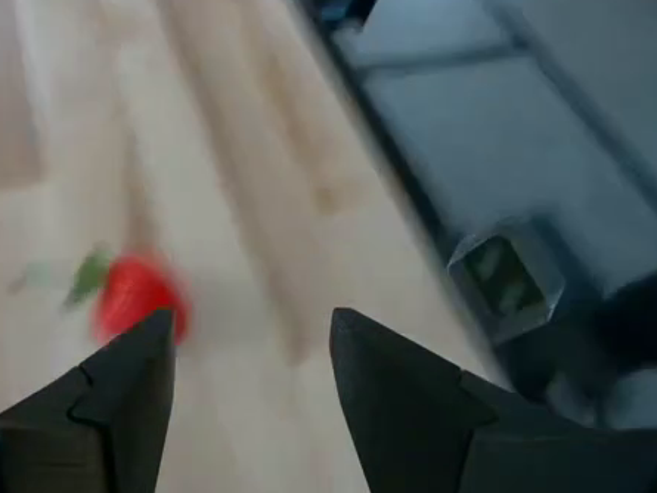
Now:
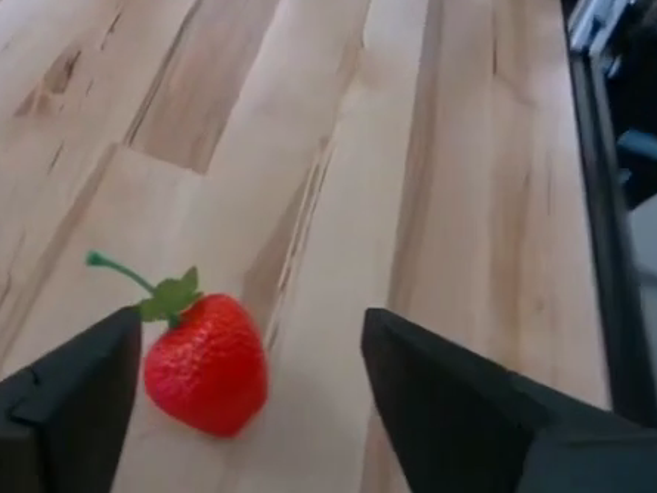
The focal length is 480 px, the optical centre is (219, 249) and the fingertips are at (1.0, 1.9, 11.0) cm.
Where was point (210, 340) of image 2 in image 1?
[136, 287]
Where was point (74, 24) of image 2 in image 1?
out of view
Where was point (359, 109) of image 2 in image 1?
[131, 65]
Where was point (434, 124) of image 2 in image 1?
[191, 48]
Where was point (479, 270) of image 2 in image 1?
[275, 140]
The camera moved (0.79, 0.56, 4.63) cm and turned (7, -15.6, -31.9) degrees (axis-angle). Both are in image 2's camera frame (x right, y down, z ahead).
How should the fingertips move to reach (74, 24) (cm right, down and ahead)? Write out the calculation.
Same point in image 1: out of view, so can't triangulate
Depth ≈ 23.3 cm
Right of the camera = (x - centre x) * depth / focal length = (74 - 219) * 23.3 / 480 = -7.0 cm
Down from the camera = (y - centre y) * depth / focal length = (24 - 249) * 23.3 / 480 = -10.9 cm
Offset = (right, down, depth) - fingertips = (-7.0, -10.9, 23.3) - (1.0, 1.9, 11.0) = (-8.0, -12.8, 12.3) cm
Would closing now pinch that exact spot? no
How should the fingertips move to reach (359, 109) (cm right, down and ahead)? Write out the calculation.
Same point in image 1: (131, 65)
Lens distortion: small
With the camera's turn undone = (131, 65) rotated by (-7, 15.6, 31.9) degrees = (349, 142)
Shift in y = 142 - 109 = 33 px
Pixels from centre = 142 - 249 = -107 px
Depth = (focal length * move down - pixels from centre * move ahead) / shift = (480 * 0.56 - (-107) * 4.63) / 33 = (268.8 - (-495.41)) / 33 = 764.21 / 33 = 23.2 cm
Right of the camera = (x - centre x) * depth / focal length = (359 - 219) * 23.2 / 480 = 6.8 cm
Down from the camera = (y - centre y) * depth / focal length = (109 - 249) * 23.2 / 480 = -6.8 cm
Offset = (right, down, depth) - fingertips = (6.8, -6.8, 23.2) - (1.0, 1.9, 11.0) = (5.8, -8.7, 12.2) cm
Would closing now pinch that exact spot? no
